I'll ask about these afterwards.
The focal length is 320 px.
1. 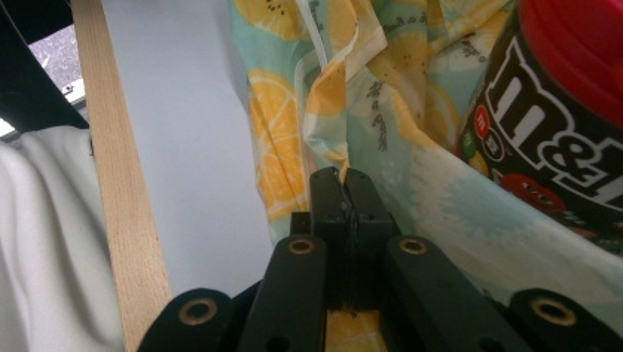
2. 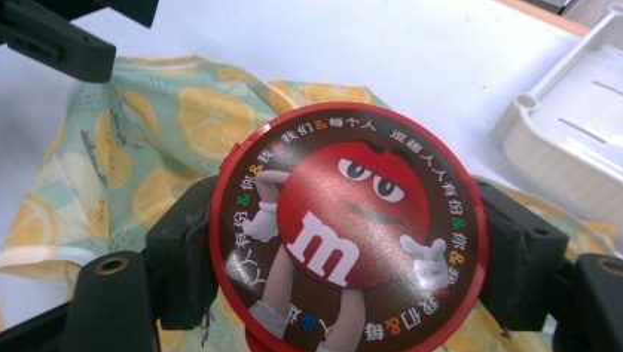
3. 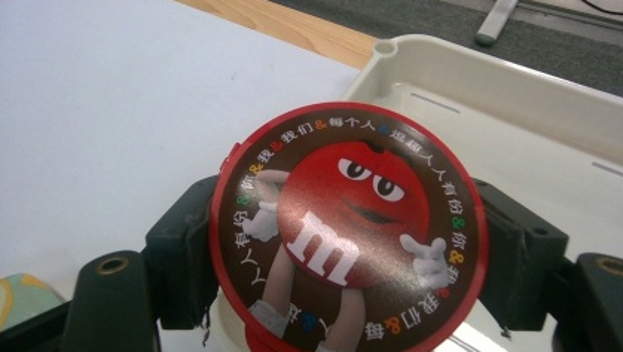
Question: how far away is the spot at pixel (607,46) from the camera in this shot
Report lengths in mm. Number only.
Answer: 1132

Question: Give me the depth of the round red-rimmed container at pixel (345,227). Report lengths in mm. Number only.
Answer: 74

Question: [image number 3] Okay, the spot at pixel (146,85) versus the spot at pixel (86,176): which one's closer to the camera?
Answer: spot at pixel (86,176)

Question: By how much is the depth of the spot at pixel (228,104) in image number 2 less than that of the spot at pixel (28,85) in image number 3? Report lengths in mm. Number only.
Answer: 74

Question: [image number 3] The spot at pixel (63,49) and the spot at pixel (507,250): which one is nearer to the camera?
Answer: spot at pixel (507,250)

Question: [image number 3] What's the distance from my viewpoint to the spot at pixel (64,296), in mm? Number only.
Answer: 178

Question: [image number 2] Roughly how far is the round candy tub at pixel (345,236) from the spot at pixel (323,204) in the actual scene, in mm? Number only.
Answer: 9

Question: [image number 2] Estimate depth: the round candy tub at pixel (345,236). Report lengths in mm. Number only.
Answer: 73

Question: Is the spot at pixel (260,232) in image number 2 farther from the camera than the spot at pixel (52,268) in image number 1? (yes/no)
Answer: no

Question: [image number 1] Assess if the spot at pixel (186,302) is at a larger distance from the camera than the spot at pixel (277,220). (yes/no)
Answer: no

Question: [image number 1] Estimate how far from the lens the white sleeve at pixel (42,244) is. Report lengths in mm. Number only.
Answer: 175

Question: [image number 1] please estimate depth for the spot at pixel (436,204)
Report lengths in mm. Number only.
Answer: 86

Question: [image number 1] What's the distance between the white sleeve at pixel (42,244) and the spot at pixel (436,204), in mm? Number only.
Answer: 204

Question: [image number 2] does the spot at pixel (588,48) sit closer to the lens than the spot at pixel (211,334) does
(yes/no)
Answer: no

